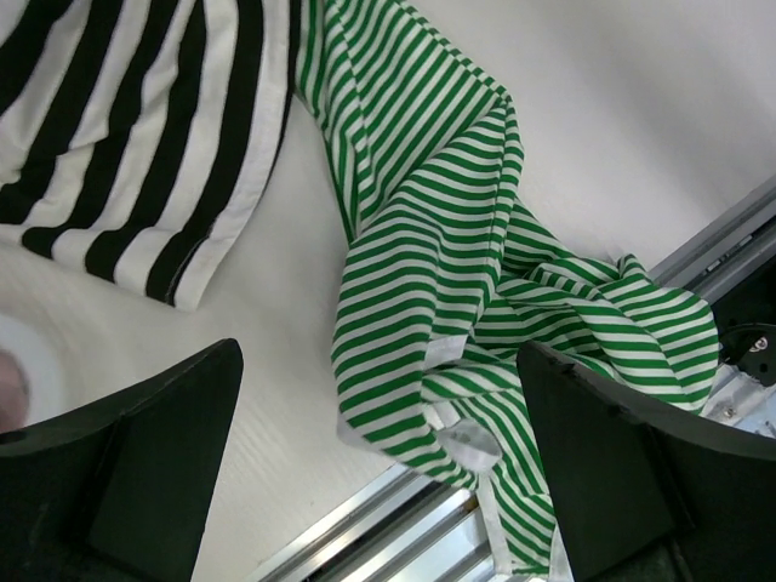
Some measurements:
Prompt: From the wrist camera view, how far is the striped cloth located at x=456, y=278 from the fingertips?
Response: 5.2 in

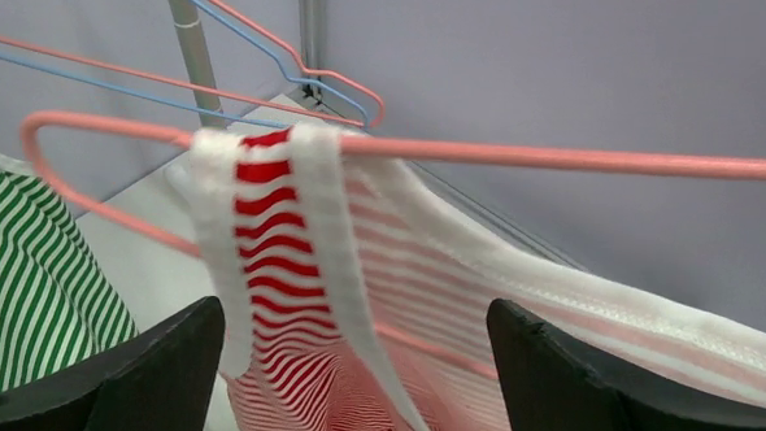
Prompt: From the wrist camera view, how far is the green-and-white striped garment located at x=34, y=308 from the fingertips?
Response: 15.3 in

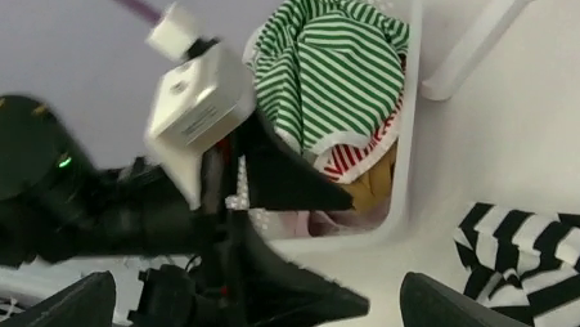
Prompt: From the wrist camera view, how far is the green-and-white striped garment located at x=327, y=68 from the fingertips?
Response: 16.9 in

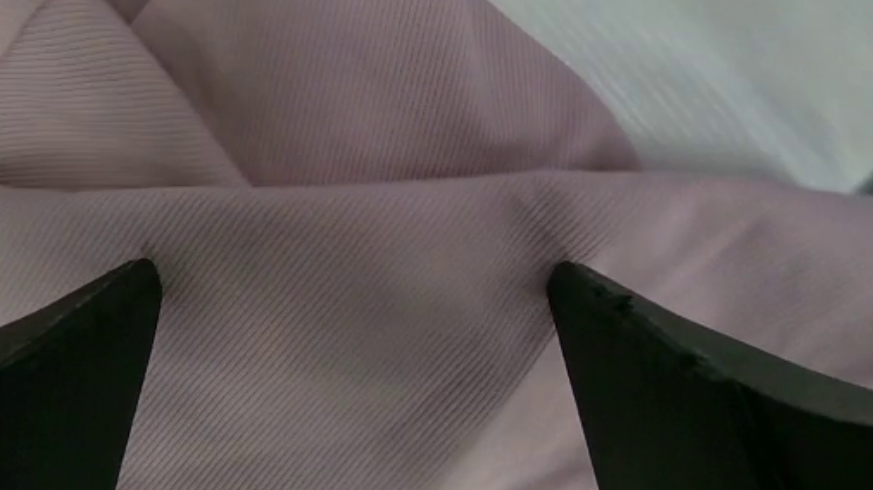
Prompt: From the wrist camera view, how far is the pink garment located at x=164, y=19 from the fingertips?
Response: 3.3 in

